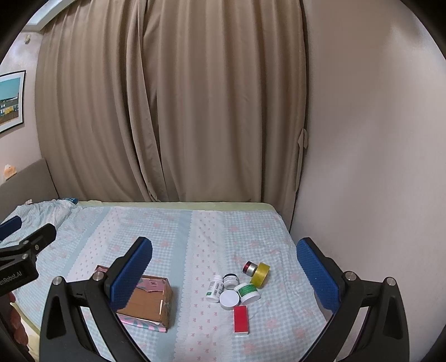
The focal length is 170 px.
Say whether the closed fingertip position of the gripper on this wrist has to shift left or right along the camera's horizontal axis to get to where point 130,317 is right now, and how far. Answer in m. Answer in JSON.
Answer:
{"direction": "left", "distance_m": 0.299}

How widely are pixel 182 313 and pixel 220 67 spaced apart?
1119mm

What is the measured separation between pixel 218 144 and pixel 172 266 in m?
0.68

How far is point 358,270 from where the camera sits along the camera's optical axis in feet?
1.50

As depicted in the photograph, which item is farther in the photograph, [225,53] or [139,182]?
[139,182]

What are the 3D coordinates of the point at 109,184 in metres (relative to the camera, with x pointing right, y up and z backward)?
(-0.827, 0.043, -1.035)

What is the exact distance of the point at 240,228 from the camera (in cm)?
86.7

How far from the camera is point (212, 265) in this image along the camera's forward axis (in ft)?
2.21

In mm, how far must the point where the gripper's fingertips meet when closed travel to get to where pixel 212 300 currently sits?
540

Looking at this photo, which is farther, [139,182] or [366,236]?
[139,182]

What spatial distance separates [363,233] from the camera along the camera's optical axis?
0.47 m

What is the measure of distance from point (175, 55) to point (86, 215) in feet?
3.79

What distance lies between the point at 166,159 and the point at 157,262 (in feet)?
2.01

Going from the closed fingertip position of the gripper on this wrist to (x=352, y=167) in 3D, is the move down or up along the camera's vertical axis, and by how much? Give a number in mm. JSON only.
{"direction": "up", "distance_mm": 129}

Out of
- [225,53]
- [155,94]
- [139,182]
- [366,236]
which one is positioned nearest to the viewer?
[366,236]

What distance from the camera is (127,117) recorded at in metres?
0.84

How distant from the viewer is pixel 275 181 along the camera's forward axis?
1.08 meters

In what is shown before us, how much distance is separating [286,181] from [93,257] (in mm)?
1212

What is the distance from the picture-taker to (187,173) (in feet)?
3.43

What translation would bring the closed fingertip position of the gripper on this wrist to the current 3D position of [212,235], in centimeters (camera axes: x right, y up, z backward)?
(-5.6, -18.7, -69.8)

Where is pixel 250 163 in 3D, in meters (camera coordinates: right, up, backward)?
(0.164, 0.162, -1.012)

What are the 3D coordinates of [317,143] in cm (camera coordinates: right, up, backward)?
(52.2, 25.7, -82.5)

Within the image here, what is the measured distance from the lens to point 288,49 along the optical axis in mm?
674

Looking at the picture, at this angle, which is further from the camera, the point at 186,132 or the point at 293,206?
the point at 293,206

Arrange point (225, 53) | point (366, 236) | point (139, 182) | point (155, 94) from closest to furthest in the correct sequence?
point (366, 236), point (225, 53), point (155, 94), point (139, 182)

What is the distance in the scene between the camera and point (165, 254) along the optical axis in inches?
27.93

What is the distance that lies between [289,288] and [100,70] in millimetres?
1487
